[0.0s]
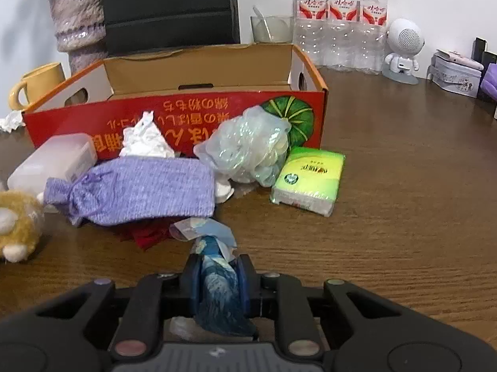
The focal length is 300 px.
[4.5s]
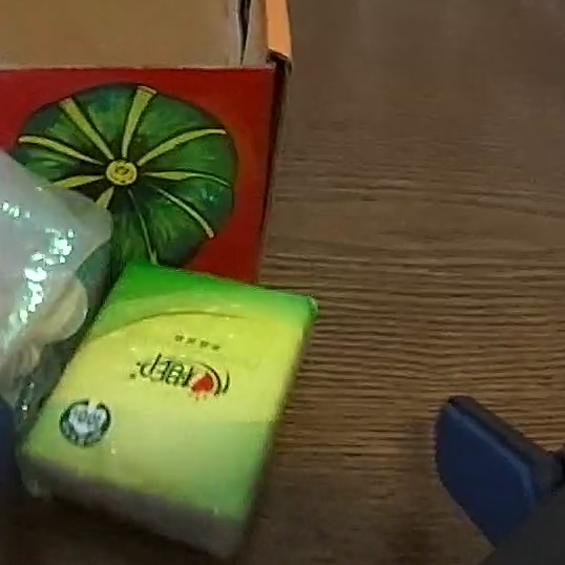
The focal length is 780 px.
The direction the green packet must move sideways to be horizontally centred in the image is right.
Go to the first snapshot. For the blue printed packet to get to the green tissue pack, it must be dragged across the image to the right.
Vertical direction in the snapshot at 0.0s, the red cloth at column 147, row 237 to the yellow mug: up.
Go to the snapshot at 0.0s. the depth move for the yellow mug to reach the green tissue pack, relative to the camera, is closer
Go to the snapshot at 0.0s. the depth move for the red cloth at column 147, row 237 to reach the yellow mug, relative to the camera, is farther
